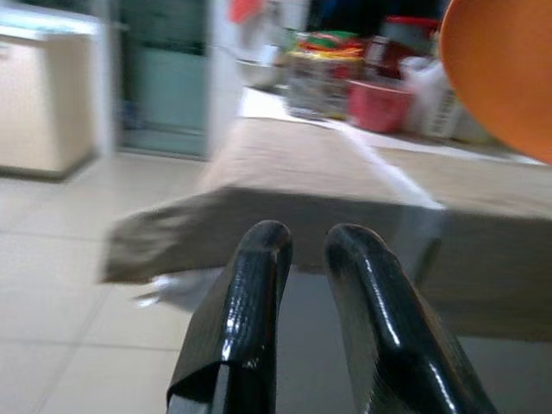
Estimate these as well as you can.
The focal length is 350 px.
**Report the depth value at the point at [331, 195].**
34.5 centimetres

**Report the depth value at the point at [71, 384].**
89.0 centimetres

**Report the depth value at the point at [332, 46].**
76.1 centimetres

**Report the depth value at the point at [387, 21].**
81.3 centimetres

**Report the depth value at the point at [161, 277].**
33.4 centimetres

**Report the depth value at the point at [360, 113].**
68.4 centimetres

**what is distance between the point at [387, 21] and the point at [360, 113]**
30.0 centimetres

